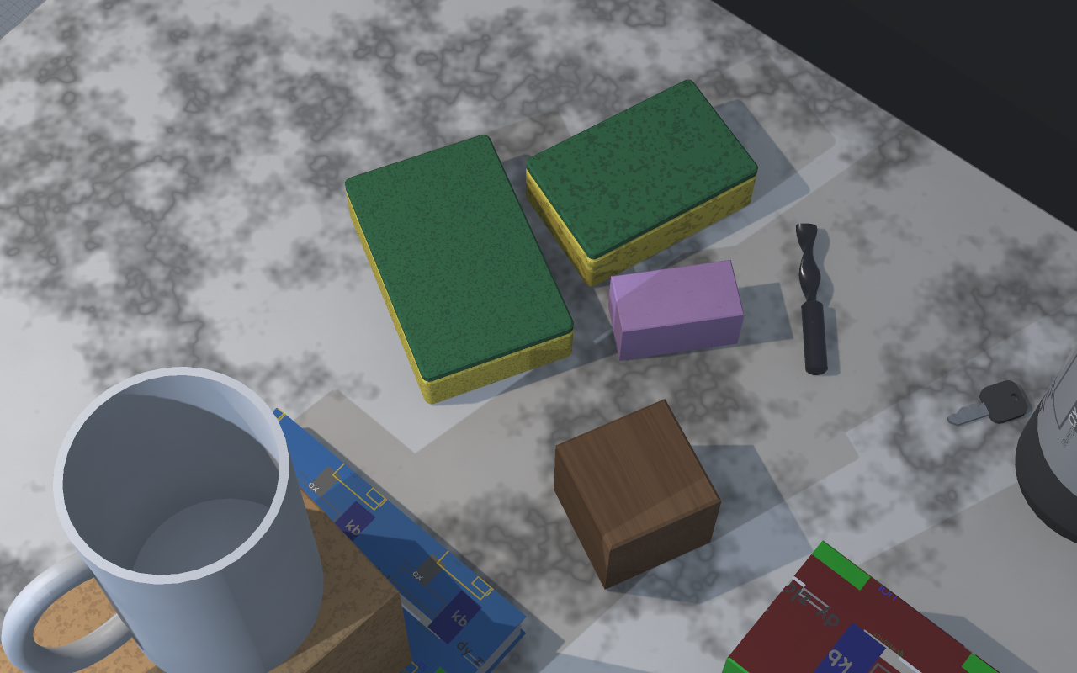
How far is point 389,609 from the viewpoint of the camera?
2.186 feet

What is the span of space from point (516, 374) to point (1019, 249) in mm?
253

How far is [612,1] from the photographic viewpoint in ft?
3.036

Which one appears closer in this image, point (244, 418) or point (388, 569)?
point (244, 418)

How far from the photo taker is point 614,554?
0.742 meters

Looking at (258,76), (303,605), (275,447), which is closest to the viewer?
(275,447)

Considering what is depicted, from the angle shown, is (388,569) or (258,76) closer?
(388,569)

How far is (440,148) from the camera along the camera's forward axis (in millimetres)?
847

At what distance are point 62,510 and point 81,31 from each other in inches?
16.78

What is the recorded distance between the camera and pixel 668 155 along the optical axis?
843 mm

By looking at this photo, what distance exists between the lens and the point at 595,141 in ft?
2.777

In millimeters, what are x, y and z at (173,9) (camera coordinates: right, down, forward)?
(-189, -169, 920)

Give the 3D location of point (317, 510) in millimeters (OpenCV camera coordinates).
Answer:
(-84, 66, 673)

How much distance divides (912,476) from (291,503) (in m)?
0.343

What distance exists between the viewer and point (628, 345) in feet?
2.682

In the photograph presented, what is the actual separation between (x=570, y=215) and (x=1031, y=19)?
0.532m

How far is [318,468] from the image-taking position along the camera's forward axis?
77.9 cm
